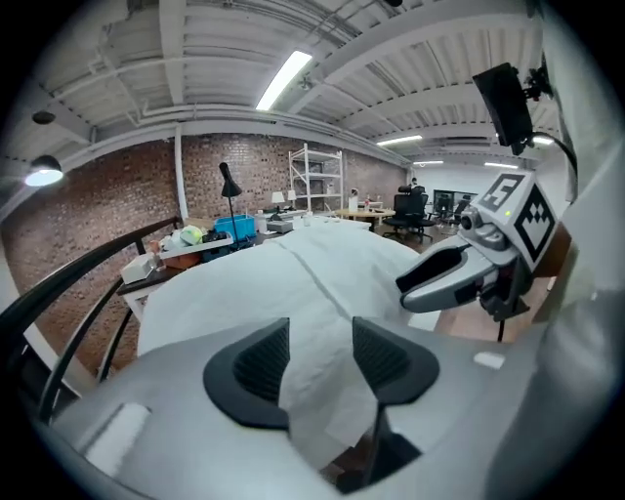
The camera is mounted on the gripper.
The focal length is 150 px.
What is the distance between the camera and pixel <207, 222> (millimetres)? 963 millimetres.
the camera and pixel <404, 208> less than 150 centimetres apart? No.
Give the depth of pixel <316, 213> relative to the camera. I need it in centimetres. 328.5 centimetres.
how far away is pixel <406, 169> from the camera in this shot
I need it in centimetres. 570.9 centimetres.
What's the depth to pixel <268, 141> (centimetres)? 256.5 centimetres.
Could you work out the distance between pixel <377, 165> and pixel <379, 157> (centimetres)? 29.3 centimetres.
